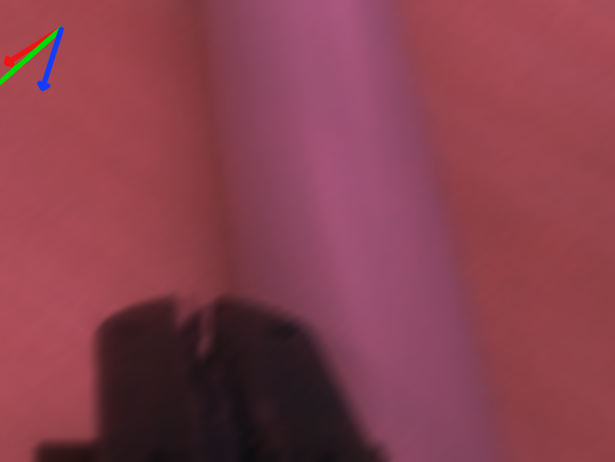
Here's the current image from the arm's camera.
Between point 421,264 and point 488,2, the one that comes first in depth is point 421,264.
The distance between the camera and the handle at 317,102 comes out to 5 in.
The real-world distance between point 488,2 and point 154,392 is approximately 4 in.
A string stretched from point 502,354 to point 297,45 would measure 2 in.
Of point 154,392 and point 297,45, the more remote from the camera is point 297,45.
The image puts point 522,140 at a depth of 6 in.
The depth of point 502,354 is 5 in.
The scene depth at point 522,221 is 6 in.
